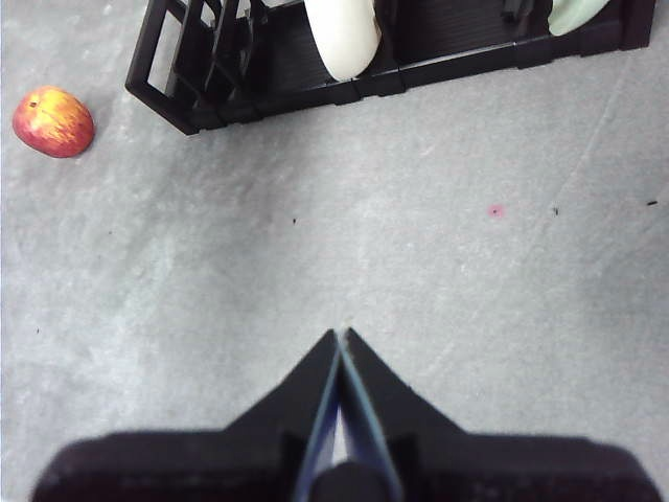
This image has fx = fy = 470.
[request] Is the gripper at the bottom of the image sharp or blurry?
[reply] Somewhat blurry
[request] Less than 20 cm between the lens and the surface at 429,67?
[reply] No
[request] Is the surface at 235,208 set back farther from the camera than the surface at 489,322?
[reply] Yes
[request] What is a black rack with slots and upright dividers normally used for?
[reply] Holding or drying dishes
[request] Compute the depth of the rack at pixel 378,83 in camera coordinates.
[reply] I'd say 38.2 cm.
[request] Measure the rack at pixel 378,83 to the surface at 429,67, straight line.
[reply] The distance is about 4.2 cm.
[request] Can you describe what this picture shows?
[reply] A dark gripper points over a grey surface with a red and yellow fruit at the left and a black rack holding pale objects along the top.
